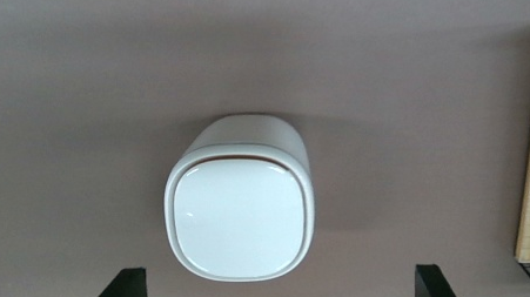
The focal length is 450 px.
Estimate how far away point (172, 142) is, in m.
0.524
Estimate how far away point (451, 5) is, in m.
0.491
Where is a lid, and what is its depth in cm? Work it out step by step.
Pixel: (240, 211)
Endpoints: (173, 218), (306, 218)
Size in the image = 306 - 173 = 133 px
Real size: about 11.6 cm
Depth = focal length * real size / size in the image = 450 * 11.6 / 133 = 39.2 cm
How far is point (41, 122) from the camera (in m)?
0.515
